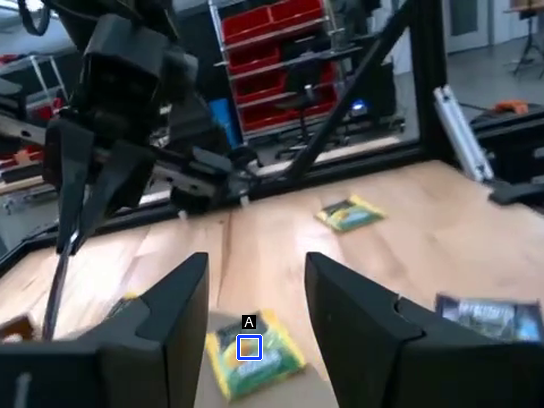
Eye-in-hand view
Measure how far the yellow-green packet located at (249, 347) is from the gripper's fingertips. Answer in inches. 8.0 in
